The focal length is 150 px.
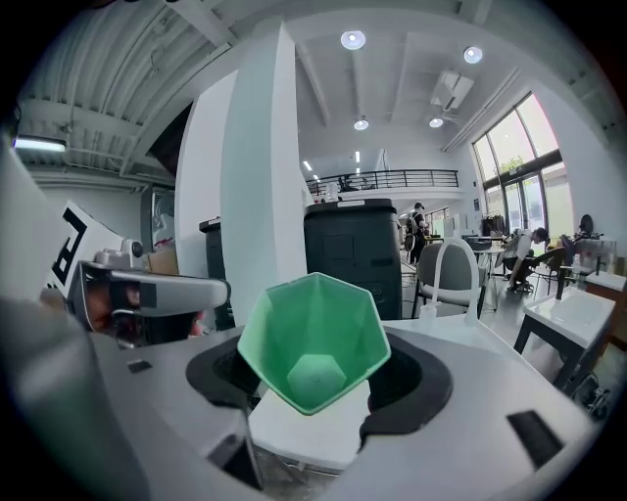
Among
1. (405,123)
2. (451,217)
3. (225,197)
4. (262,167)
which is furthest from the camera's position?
(451,217)

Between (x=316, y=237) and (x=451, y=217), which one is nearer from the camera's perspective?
(x=316, y=237)

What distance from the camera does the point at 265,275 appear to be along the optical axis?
40.5 cm

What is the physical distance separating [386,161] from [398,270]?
6164 millimetres

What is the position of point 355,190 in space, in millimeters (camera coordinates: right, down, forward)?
(1566, -2408, 5548)

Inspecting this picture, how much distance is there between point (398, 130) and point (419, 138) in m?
0.936

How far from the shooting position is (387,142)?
466.2 centimetres

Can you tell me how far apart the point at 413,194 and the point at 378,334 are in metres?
6.463

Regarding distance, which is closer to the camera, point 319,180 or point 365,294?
point 365,294

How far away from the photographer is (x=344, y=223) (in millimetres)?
737

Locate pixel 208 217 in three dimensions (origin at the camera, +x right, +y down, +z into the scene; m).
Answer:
(-0.891, -0.273, 1.052)

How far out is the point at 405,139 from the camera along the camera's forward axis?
14.402ft

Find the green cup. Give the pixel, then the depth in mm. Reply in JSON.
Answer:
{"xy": [313, 338], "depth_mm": 117}

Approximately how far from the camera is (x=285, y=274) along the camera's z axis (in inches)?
17.01

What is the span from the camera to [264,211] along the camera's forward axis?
389 millimetres

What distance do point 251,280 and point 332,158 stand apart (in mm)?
6573

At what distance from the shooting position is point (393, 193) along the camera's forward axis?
16.662 ft

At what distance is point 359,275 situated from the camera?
0.741 metres
